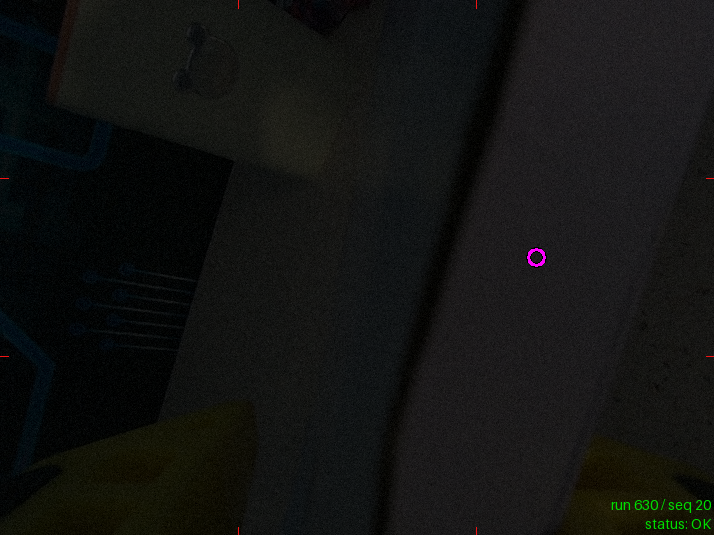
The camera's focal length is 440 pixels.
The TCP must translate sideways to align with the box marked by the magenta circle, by 18 millimetres right.
